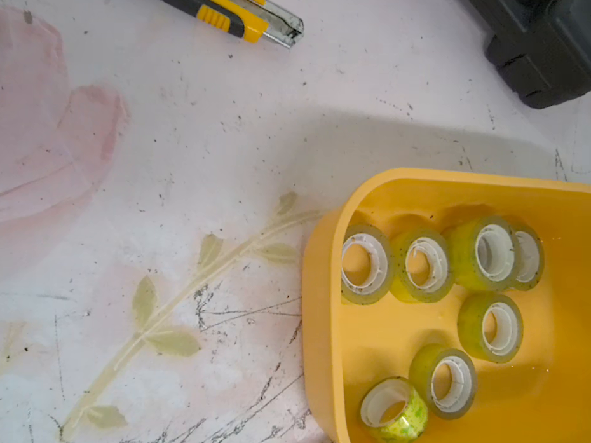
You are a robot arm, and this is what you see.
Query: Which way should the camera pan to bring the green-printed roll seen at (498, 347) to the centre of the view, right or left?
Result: right
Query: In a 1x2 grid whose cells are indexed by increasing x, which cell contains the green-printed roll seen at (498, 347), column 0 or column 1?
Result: column 1
